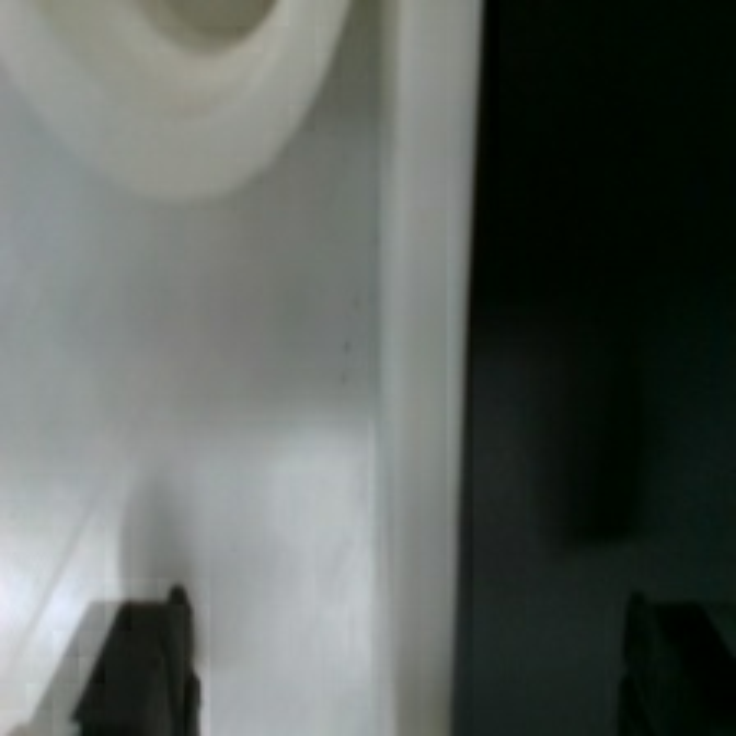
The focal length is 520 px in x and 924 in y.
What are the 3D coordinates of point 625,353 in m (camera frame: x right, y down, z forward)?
(0.045, -0.001, 0.092)

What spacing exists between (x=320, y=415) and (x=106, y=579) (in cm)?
4.3

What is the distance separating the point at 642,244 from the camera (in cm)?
8.8

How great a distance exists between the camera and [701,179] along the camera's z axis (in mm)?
86

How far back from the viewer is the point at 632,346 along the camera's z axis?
92 mm

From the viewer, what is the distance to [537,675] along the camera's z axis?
0.349 feet

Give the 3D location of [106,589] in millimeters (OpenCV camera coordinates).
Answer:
(-49, 23, 95)

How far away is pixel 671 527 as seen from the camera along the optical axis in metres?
0.101

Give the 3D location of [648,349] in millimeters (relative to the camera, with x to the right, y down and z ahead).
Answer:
(49, -1, 92)

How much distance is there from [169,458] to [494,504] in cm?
5.9

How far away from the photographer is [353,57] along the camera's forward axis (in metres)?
0.078

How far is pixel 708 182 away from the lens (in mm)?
86

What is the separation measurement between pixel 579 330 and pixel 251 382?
0.057 metres

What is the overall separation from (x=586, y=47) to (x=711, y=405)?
0.149ft

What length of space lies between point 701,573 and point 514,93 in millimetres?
68

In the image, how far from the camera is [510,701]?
0.351 ft

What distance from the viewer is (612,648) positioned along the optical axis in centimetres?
10.6
